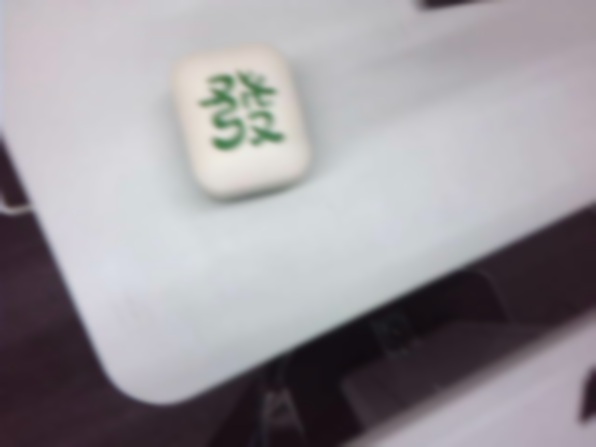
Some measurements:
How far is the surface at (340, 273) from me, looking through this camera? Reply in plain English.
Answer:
It's 34.3 cm away.
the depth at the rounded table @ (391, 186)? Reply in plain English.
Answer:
Its depth is about 35.7 cm.
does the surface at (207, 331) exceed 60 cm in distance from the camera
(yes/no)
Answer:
No.
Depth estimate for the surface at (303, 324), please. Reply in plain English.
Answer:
Close to 33.5 cm.
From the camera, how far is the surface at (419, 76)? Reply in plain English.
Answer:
That's 37.1 cm.
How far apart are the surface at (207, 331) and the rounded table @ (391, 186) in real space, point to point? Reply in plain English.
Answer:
Approximately 18.9 cm.
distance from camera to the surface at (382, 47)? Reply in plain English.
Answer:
36.9 cm, roughly.
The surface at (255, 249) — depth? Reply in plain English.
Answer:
Its depth is about 33.6 cm.
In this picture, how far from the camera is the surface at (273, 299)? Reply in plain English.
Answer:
It's roughly 33.4 cm from the lens.
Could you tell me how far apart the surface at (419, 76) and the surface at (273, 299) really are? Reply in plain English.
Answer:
The distance is about 22.9 cm.
